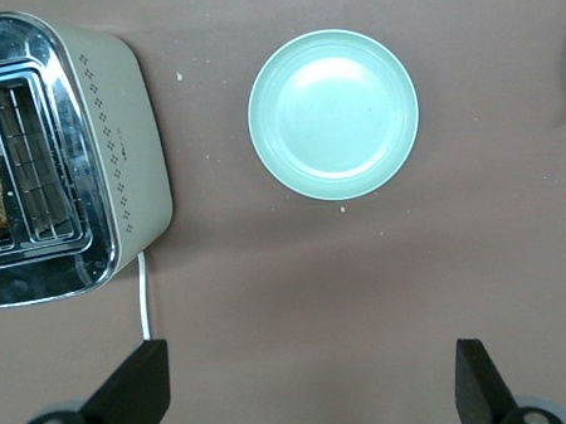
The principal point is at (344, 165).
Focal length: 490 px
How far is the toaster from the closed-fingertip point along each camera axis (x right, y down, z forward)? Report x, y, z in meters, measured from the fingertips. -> (-0.230, -0.123, 0.236)
